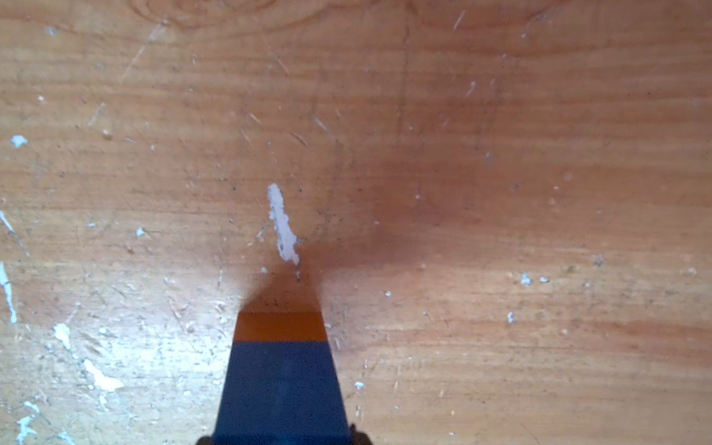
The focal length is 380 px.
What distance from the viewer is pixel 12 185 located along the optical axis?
0.10 metres

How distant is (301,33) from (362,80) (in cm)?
2.1

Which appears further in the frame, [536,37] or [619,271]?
[619,271]

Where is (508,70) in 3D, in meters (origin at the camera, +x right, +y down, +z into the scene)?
(0.042, -0.041, 0.124)

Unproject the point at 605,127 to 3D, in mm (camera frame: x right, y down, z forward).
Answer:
(73, -26, 134)

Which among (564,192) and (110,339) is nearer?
(110,339)

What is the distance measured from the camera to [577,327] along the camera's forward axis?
0.494ft

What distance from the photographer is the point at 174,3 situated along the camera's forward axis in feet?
0.33

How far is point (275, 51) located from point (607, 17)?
0.312ft

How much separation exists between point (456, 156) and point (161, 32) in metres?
0.09

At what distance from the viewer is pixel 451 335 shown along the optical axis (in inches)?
5.59

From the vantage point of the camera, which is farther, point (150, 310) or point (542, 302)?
point (542, 302)

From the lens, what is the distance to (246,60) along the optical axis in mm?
107

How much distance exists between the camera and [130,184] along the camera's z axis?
107mm

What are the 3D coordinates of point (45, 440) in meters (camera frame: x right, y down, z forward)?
(-0.116, 0.076, 0.120)

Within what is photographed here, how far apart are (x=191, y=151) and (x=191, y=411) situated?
0.289ft

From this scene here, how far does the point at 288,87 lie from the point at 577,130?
89 millimetres

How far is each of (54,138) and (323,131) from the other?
81 mm

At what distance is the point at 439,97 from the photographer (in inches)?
4.78

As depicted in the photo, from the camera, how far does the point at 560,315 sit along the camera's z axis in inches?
5.83

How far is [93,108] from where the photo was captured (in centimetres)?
10.0
